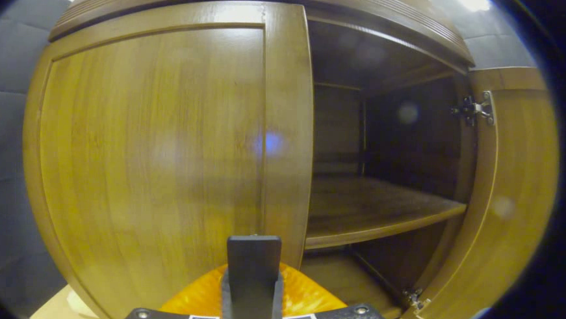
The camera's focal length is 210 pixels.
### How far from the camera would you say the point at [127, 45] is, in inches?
5.0 inches.

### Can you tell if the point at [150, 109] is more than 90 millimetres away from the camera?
Yes.

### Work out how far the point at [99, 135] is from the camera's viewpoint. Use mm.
131 millimetres.

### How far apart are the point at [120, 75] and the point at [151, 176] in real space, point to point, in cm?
11.2 centimetres.

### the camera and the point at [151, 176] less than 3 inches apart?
No.

